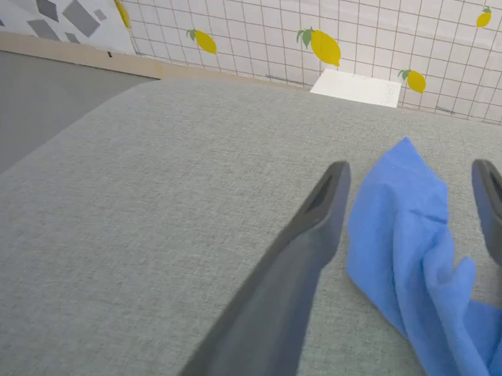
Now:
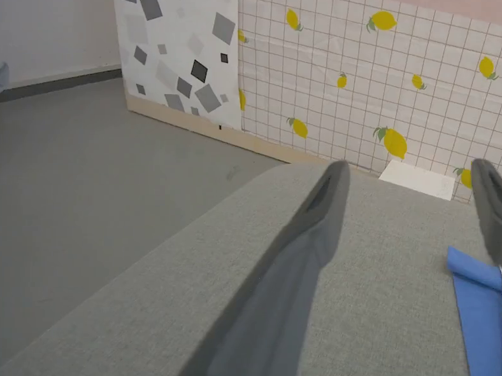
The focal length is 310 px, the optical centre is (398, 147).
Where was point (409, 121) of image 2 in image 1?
[338, 18]
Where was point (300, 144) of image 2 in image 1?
[212, 62]
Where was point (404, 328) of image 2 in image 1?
hidden
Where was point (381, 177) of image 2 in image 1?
[314, 90]
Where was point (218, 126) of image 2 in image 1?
[107, 54]
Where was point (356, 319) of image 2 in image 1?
[204, 298]
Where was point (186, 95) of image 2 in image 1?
[54, 18]
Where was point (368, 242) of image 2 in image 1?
[243, 177]
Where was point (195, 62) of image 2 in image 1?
out of view
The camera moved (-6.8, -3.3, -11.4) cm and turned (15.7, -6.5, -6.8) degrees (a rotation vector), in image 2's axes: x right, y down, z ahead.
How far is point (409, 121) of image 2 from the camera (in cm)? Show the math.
Same point in image 1: (338, 18)
Lens distortion: small
With the camera's turn undone = (338, 18) rotated by (-15.7, 6.5, 6.8) degrees = (386, 107)
Disparity in x = 386 - 409 = -23 px
Pixels from centre = 386 - 398 = -12 px
Depth = (focal length * move right - pixels from centre * move ahead) / disparity = (310 * (-6.8) - (-12) * (-11.4)) / (-23) = (-2108 - 136.8) / (-23) = -2244.8 / (-23) = 97.6 cm
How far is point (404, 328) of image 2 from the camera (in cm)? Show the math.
Same point in image 1: hidden, so can't triangulate
Estimated depth: about 27.2 cm
